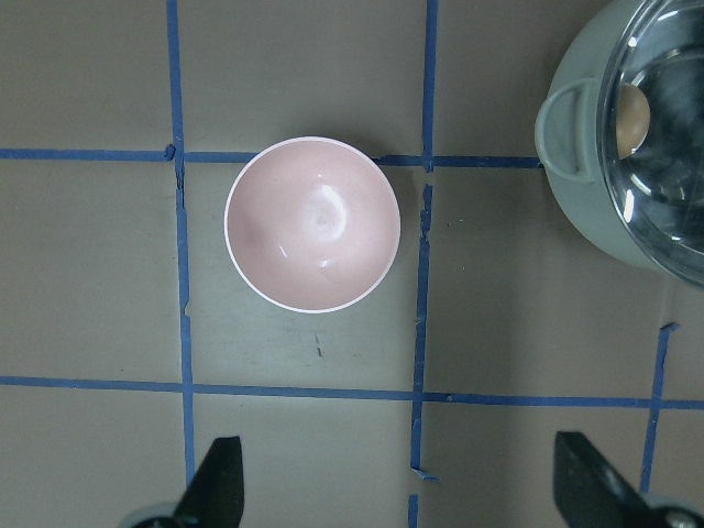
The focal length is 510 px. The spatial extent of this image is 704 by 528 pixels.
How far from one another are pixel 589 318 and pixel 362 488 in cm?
29.3

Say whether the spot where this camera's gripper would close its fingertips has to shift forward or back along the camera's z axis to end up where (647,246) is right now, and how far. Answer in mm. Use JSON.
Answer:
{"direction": "forward", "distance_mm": 197}

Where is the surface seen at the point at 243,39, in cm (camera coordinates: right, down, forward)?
(-10.2, -20.9, 47.0)

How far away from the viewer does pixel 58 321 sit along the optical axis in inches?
20.74

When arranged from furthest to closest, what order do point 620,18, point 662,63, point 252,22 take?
point 252,22 → point 662,63 → point 620,18

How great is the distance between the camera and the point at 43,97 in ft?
1.597

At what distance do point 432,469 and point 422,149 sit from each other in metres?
0.329

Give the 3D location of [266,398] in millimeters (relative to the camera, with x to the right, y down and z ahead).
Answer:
(-92, 139, 532)

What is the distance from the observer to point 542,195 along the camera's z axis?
0.482 metres

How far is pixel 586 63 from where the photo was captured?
1.208 feet

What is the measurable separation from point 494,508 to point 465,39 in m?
0.473

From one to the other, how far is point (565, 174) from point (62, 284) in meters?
0.482

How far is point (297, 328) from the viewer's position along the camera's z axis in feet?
1.696

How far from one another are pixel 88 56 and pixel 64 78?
0.105 ft

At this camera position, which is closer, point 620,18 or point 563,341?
point 620,18

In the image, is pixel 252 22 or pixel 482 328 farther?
pixel 482 328

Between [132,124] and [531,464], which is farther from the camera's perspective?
[531,464]

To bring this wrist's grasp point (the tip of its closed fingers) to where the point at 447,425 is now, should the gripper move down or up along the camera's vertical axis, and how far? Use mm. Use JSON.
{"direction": "down", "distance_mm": 107}

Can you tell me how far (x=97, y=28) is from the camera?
1.553 ft

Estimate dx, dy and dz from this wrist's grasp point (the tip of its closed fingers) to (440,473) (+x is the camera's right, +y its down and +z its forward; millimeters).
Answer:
(78, 161, 377)

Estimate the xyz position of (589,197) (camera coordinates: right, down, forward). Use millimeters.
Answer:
(174, -51, 380)

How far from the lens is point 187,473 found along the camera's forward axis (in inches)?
21.72

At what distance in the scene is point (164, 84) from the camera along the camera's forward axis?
0.480 meters

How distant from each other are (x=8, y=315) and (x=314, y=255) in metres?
0.327

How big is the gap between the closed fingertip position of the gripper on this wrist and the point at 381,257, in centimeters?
29.8

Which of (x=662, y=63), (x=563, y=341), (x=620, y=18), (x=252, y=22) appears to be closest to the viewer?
(x=620, y=18)

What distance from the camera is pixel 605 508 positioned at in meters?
0.116
